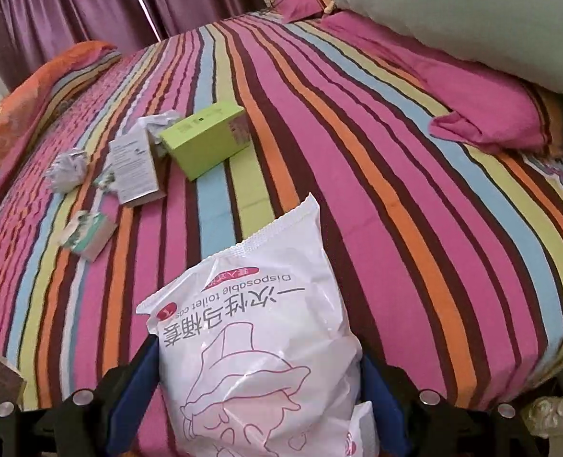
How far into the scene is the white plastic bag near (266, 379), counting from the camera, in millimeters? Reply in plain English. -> 79 millimetres or so.
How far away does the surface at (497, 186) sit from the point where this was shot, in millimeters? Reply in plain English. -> I'd estimate 234 millimetres.
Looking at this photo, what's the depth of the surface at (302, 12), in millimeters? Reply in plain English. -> 788 millimetres.
